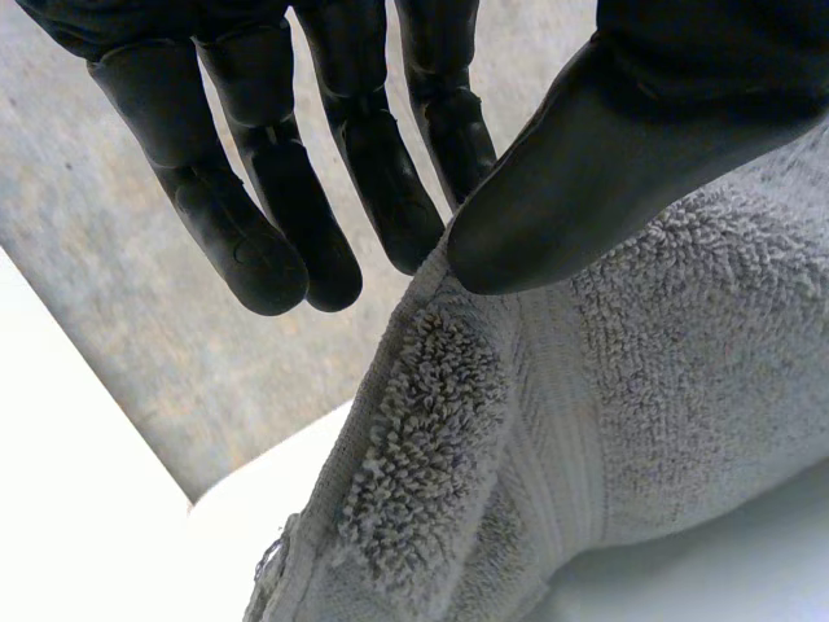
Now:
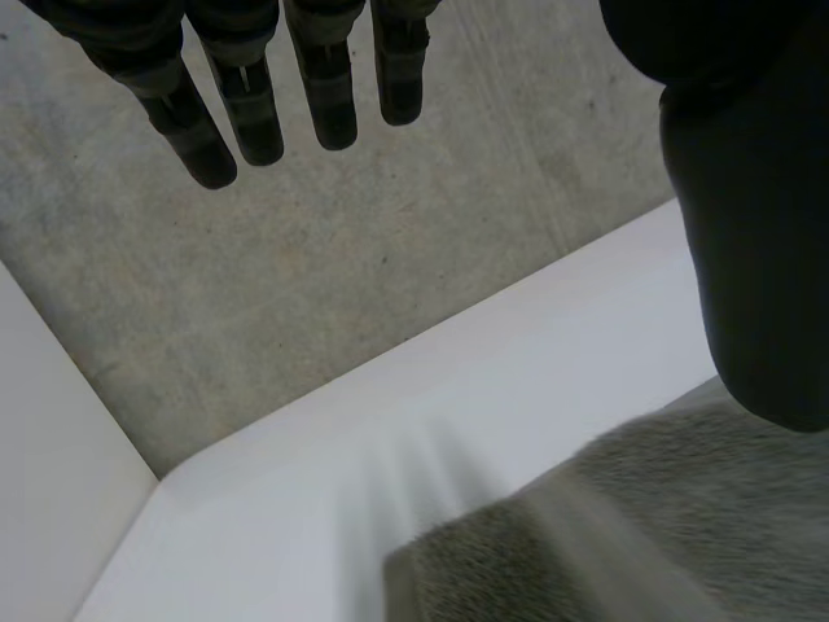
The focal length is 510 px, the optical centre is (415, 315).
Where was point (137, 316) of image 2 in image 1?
[172, 372]
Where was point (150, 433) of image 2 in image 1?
[184, 465]
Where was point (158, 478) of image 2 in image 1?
[192, 502]
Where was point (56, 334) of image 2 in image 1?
[107, 391]
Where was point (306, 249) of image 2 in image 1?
[304, 311]
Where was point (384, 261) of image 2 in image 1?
[366, 316]
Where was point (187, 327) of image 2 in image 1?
[212, 378]
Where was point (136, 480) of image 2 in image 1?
[177, 503]
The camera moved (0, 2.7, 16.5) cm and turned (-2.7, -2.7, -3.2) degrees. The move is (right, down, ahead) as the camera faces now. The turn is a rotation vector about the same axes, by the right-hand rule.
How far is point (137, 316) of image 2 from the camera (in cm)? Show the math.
Match in image 1: (172, 372)
Lens distortion: small
Corrected for the turn = (172, 372) rotated by (2.7, 2.7, 3.2) degrees = (200, 334)
Shift in x = 200 - 137 = 63 px
Pixels from centre = 200 - 415 = -215 px
Depth = (focal length * move right - pixels from centre * move ahead) / shift = (510 * 0 - (-215) * 16.5) / 63 = (0 - (-3547.5)) / 63 = 3547.5 / 63 = 56.3 cm
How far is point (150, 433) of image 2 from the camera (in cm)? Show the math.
Match in image 1: (184, 465)
Lens distortion: small
Corrected for the turn = (184, 465) rotated by (2.7, 2.7, 3.2) degrees = (208, 425)
Shift in x = 208 - 150 = 58 px
Pixels from centre = 208 - 415 = -207 px
Depth = (focal length * move right - pixels from centre * move ahead) / shift = (510 * 0 - (-207) * 16.5) / 58 = (0 - (-3415.5)) / 58 = 3415.5 / 58 = 58.9 cm
